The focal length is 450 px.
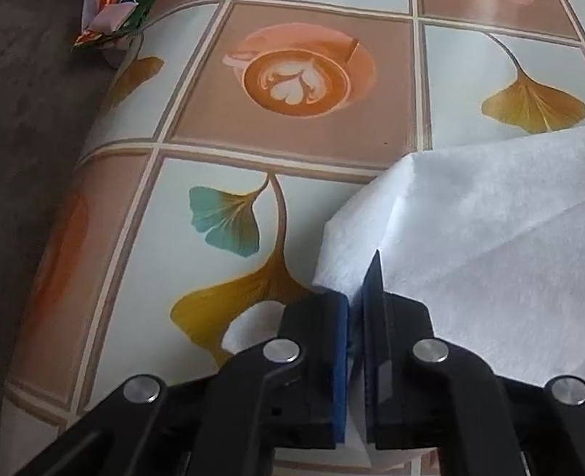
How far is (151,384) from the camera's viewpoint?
75mm

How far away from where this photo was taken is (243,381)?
7.5cm

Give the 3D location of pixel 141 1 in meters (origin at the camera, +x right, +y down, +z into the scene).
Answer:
(-0.374, -0.532, 0.902)

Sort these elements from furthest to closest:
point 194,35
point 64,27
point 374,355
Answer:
point 64,27, point 194,35, point 374,355

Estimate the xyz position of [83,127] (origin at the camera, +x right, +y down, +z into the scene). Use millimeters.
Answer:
(-459, -218, 877)

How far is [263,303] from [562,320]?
0.310ft

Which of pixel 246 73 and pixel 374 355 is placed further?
pixel 246 73

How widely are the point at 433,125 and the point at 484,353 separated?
0.092m

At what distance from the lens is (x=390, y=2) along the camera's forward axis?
211 millimetres

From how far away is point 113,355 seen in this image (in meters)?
0.128

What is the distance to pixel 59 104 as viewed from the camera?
3.014 feet

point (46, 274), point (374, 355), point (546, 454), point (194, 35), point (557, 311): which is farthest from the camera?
point (194, 35)

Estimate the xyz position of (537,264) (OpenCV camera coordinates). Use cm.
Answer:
(8.0, 1.1, 13.2)

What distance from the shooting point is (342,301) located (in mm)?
101

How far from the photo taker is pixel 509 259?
5.27 inches

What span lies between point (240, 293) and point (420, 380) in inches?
2.83

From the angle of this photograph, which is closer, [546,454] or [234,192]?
[546,454]

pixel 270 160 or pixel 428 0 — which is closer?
pixel 270 160

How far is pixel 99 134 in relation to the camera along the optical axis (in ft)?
0.589

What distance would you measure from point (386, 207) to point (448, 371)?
0.068m

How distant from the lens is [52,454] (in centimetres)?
5.8

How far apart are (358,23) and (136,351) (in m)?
0.177

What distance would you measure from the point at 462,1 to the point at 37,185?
862 mm
